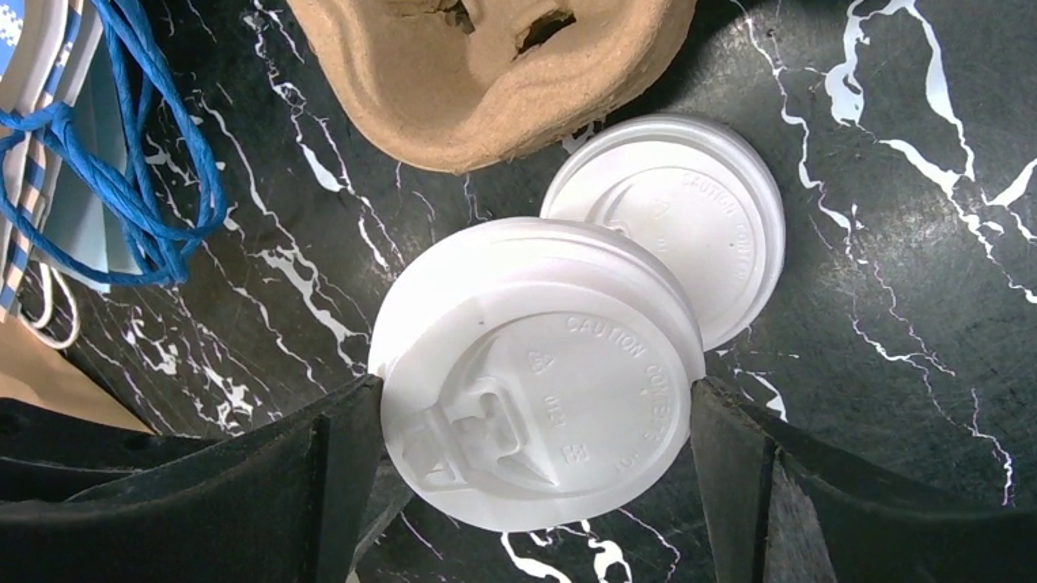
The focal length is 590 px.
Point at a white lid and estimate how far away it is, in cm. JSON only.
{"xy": [668, 180], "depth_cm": 19.5}
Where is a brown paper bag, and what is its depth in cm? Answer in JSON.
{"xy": [34, 377], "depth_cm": 40.4}
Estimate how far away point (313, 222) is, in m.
0.291
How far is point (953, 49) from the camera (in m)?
0.189
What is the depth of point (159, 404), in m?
0.378
